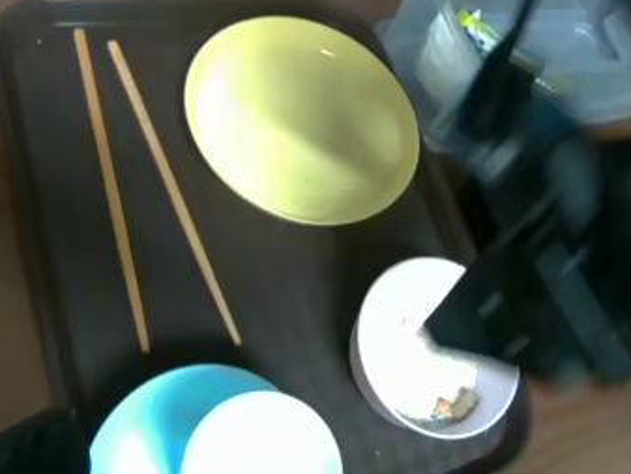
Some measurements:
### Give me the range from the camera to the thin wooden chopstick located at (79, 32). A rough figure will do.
In this image, the depth of the thin wooden chopstick located at (79, 32) is roughly 434 millimeters.

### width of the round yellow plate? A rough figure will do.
The real width of the round yellow plate is roughly 185 millimeters.

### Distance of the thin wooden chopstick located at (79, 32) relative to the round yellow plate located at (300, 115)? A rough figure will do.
The segment joining the round yellow plate located at (300, 115) and the thin wooden chopstick located at (79, 32) has a length of 168 millimeters.

